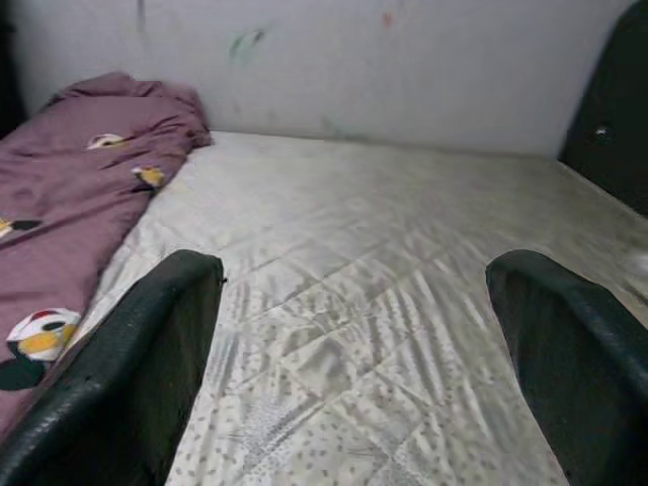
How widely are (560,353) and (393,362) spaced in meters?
0.524

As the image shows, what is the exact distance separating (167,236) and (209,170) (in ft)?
1.042

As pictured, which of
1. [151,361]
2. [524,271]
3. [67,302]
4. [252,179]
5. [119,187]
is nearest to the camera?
[151,361]

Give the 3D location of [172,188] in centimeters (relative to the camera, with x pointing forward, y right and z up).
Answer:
(95.4, -35.4, 11.6)

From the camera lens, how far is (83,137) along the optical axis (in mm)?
1045

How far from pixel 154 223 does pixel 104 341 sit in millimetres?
820

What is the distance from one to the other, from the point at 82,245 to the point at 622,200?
1337mm

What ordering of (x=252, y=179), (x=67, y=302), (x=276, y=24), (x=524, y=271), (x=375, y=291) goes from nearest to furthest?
(x=524, y=271)
(x=67, y=302)
(x=375, y=291)
(x=252, y=179)
(x=276, y=24)

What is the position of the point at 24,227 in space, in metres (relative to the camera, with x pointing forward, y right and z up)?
(0.726, -0.530, 0.021)

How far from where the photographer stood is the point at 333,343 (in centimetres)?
59.5

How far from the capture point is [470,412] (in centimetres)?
51.8

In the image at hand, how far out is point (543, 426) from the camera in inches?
3.23

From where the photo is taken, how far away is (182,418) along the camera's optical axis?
81mm

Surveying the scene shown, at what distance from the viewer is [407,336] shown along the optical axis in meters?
0.622

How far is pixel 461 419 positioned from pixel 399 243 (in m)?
0.404

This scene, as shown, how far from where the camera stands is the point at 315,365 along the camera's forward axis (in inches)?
22.02

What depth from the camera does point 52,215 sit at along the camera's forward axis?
76.1cm

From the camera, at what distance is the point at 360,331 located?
0.621 meters

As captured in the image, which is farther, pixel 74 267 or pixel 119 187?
pixel 119 187

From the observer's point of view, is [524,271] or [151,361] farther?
[524,271]

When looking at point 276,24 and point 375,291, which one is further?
point 276,24

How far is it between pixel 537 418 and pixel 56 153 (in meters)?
1.140

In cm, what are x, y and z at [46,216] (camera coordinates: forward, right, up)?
(75.7, -51.4, 4.2)
